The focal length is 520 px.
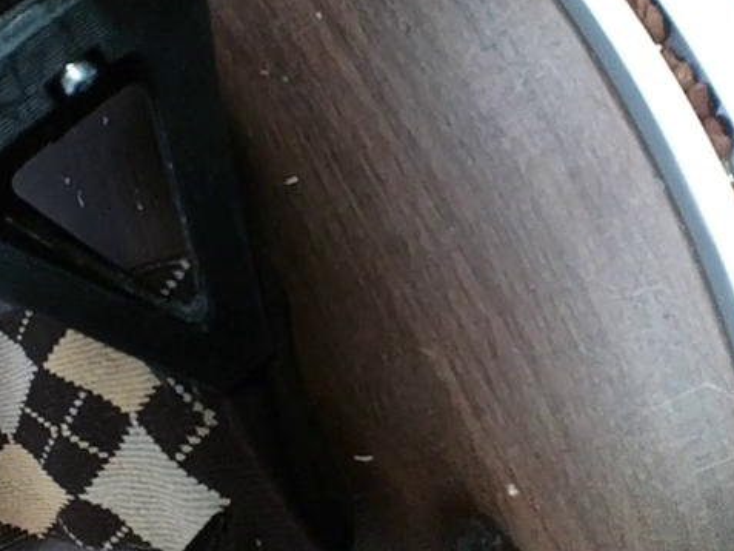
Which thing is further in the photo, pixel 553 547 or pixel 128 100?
pixel 128 100

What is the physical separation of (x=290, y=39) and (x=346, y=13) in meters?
0.02

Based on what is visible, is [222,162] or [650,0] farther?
[650,0]

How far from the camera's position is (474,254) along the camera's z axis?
10.7 centimetres

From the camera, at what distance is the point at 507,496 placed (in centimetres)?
10.4

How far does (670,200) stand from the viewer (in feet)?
0.32

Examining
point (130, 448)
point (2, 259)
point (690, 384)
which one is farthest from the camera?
point (130, 448)

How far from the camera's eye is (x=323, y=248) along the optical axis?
0.12 m

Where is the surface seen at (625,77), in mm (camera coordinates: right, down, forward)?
(57, -43, 99)

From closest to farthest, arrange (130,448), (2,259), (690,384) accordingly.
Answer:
(2,259)
(690,384)
(130,448)

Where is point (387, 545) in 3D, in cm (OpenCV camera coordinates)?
(0.5, 6.3, 11.0)

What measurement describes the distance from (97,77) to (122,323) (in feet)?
0.13

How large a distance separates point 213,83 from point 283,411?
0.07 metres

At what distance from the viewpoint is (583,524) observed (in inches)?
3.91

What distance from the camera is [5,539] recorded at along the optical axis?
0.403 ft

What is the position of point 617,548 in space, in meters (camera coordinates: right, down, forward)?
(0.057, 0.062, 0.097)

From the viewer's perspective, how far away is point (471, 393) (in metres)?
0.11

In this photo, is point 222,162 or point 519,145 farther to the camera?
point 519,145

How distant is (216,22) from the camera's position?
12.4cm

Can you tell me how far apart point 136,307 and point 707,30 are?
5.27 inches

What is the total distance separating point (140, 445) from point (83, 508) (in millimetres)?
33

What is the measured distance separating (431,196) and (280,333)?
0.145 ft

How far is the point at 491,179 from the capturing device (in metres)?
0.11
